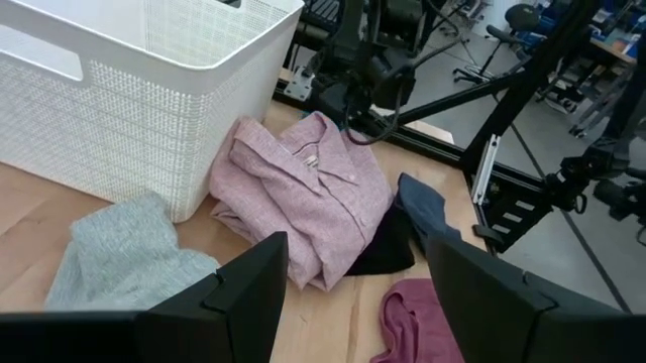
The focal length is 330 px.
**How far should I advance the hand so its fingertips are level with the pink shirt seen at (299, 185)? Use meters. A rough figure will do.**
0.27 meters along the approach axis.

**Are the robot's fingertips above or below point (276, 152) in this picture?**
In the picture, the robot's fingertips are below point (276, 152).

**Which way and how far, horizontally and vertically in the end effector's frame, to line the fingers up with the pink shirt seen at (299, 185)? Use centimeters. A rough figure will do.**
To center the pink shirt seen at (299, 185) on the tool axis, the gripper moves 4 centimeters left and 8 centimeters down.

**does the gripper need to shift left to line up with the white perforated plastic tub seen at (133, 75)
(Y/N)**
Y

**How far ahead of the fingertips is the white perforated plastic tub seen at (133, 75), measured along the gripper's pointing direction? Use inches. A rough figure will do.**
The white perforated plastic tub seen at (133, 75): 7 inches.

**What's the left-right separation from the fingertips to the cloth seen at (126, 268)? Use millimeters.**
193 millimeters left, more or less.

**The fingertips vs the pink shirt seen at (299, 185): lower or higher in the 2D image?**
In the 2D image, the fingertips appear lower than the pink shirt seen at (299, 185).

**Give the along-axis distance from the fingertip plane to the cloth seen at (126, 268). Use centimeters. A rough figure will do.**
16 centimeters more.

